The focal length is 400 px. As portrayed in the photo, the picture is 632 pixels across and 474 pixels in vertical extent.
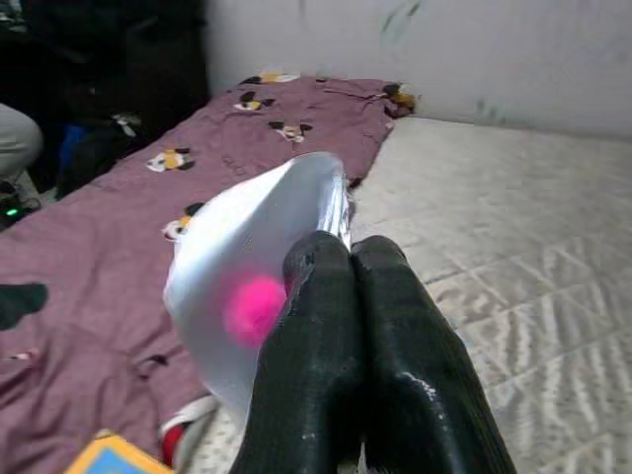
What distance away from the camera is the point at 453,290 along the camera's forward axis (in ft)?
2.089

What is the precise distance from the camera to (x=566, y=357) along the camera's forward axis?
533 mm

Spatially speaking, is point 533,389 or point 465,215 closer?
point 533,389

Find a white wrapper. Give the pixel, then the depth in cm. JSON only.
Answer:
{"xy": [224, 233], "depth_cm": 10.8}

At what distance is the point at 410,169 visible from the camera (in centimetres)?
96.4

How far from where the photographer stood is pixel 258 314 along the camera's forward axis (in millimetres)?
106

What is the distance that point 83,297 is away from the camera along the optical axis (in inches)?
24.01

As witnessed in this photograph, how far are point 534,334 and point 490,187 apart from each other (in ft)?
1.366

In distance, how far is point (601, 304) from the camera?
610 millimetres

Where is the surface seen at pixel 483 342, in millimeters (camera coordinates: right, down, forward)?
(233, 149, 557)

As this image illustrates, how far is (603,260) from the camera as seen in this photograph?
693mm

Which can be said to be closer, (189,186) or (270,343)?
(270,343)

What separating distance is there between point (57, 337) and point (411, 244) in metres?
0.559

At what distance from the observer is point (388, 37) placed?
1184 mm

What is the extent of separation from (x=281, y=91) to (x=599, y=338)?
1047 mm

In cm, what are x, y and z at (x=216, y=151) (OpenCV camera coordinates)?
(-24.5, -20.8, 101.2)

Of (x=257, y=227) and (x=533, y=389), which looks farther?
(x=533, y=389)

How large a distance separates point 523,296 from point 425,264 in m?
0.157
